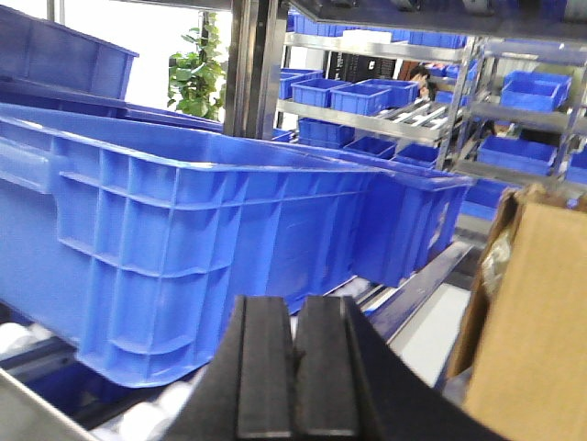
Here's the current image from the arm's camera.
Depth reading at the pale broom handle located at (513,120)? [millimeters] No pale broom handle visible.
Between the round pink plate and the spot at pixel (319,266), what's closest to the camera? No round pink plate visible.
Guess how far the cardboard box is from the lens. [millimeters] 296
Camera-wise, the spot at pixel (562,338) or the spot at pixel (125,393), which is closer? spot at pixel (562,338)
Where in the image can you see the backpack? No backpack visible.
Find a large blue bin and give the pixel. (184,231)
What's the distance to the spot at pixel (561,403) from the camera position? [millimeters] 286
